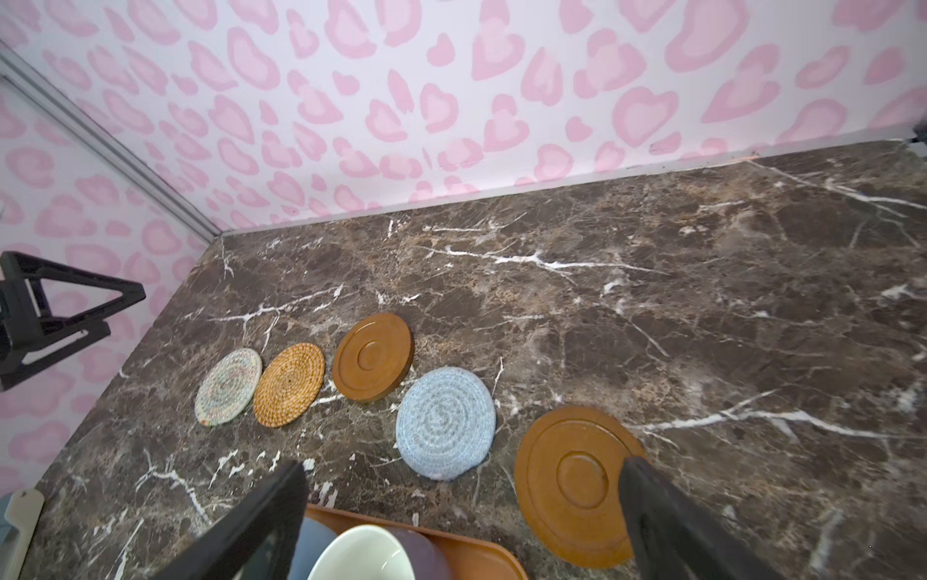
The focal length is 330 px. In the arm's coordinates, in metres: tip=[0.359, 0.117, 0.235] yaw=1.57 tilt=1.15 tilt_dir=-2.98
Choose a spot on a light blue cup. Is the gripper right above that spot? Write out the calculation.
Light blue cup: at (316, 536)
Where the gripper would land: (548, 528)
Gap right in the picture ≈ -0.182 m
Gap up in the picture ≈ -0.003 m
Picture right, in the arm's axes = (cos(yaw), sin(yaw)) = (cos(1.57), sin(1.57)) = (0.001, 1.000)
Picture up, in the arm's axes = (-sin(yaw), cos(yaw)) = (-1.000, 0.001)
Move = gap right × picture right + gap up × picture up = -0.182 × (0.001, 1.000) + (-0.003) × (-1.000, 0.001) = (0.003, -0.182) m
Target = tip + move = (0.359, 0.117) + (0.003, -0.182) = (0.362, -0.065) m
Distance to move = √(0.003² + (-0.182)²) = 0.182 m
Lined up (within 0.02 m)? 0.182 ≥ 0.02, so no
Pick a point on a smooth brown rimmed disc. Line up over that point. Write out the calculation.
Smooth brown rimmed disc: at (374, 353)
Where the gripper would land: (548, 528)
Gap right in the picture ≈ -0.183 m
Gap up in the picture ≈ 0.173 m
Picture right, in the arm's axes = (cos(yaw), sin(yaw)) = (cos(1.57), sin(1.57)) = (0.001, 1.000)
Picture up, in the arm's axes = (-sin(yaw), cos(yaw)) = (-1.000, 0.001)
Move = gap right × picture right + gap up × picture up = -0.183 × (0.001, 1.000) + 0.173 × (-1.000, 0.001) = (-0.173, -0.183) m
Target = tip + move = (0.359, 0.117) + (-0.173, -0.183) = (0.186, -0.066) m
Distance to move = √((-0.173)² + (-0.183)²) = 0.252 m
Already lined up (within 0.02 m)? 0.252 ≥ 0.02, so no
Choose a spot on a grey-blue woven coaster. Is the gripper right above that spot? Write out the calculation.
Grey-blue woven coaster: at (445, 421)
Where the gripper would land: (548, 528)
Gap right in the picture ≈ -0.088 m
Gap up in the picture ≈ 0.086 m
Picture right, in the arm's axes = (cos(yaw), sin(yaw)) = (cos(1.57), sin(1.57)) = (0.001, 1.000)
Picture up, in the arm's axes = (-sin(yaw), cos(yaw)) = (-1.000, 0.001)
Move = gap right × picture right + gap up × picture up = -0.088 × (0.001, 1.000) + 0.086 × (-1.000, 0.001) = (-0.086, -0.088) m
Target = tip + move = (0.359, 0.117) + (-0.086, -0.088) = (0.273, 0.029) m
Distance to move = √((-0.086)² + (-0.088)²) = 0.123 m
Lined up (within 0.02 m)? 0.123 ≥ 0.02, so no
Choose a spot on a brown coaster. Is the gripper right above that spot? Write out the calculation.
Brown coaster: at (291, 379)
Where the gripper would land: (548, 528)
Gap right in the picture ≈ -0.308 m
Gap up in the picture ≈ 0.160 m
Picture right, in the arm's axes = (cos(yaw), sin(yaw)) = (cos(1.57), sin(1.57)) = (0.001, 1.000)
Picture up, in the arm's axes = (-sin(yaw), cos(yaw)) = (-1.000, 0.001)
Move = gap right × picture right + gap up × picture up = -0.308 × (0.001, 1.000) + 0.160 × (-1.000, 0.001) = (-0.160, -0.308) m
Target = tip + move = (0.359, 0.117) + (-0.160, -0.308) = (0.199, -0.191) m
Distance to move = √((-0.160)² + (-0.308)²) = 0.347 m
Lined up (within 0.02 m)? 0.347 ≥ 0.02, so no
